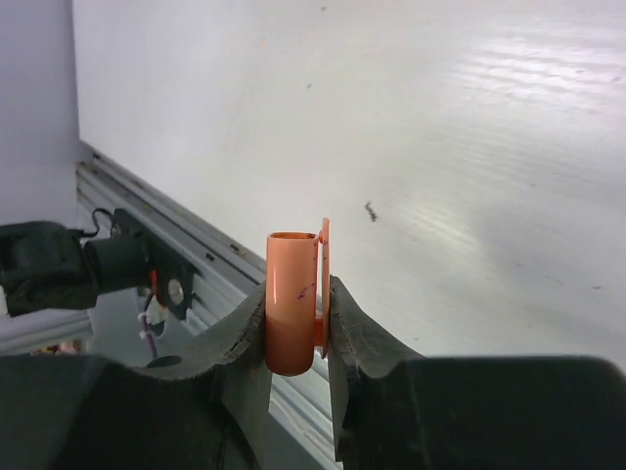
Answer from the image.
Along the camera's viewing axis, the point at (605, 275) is 0.151m out.
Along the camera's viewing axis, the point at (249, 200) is 0.315m out.
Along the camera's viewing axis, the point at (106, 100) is 0.520m out.
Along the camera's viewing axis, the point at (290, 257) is 0.101m out.
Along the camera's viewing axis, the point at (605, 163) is 0.147m out.
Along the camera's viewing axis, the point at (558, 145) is 0.157m out.
